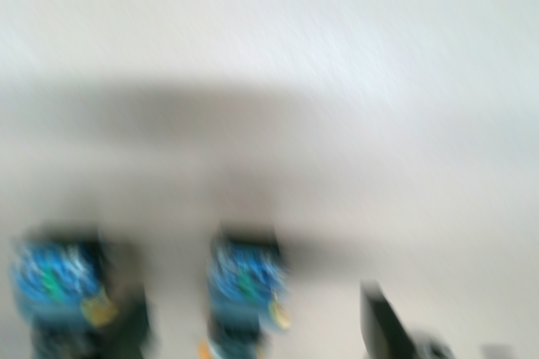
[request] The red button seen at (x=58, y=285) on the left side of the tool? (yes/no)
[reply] Yes.
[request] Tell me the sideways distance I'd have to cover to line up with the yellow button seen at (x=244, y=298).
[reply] 9 millimeters left.
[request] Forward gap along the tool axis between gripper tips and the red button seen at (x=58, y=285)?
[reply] 22 millimeters.
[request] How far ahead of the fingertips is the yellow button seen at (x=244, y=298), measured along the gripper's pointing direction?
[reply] 27 millimeters.
